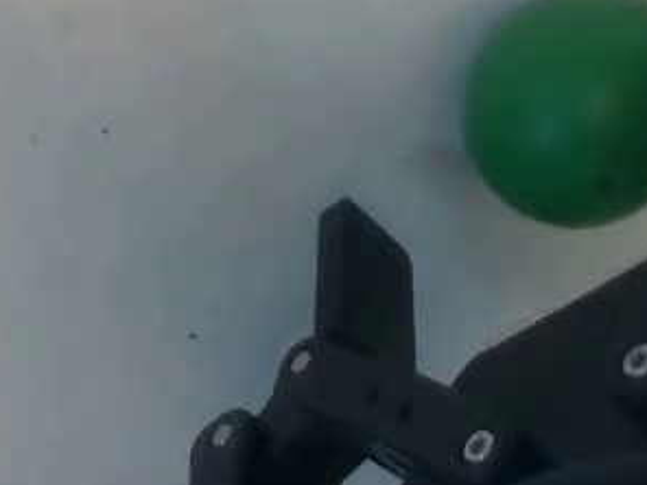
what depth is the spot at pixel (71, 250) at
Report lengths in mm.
approximately 299mm
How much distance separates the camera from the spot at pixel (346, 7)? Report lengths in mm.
approximately 257mm
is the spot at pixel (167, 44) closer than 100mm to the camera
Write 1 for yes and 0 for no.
0
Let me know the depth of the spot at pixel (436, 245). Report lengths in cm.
approximately 29.5cm
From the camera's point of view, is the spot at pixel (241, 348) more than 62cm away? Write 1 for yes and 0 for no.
0
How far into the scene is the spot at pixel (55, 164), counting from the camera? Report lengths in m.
approximately 0.284m
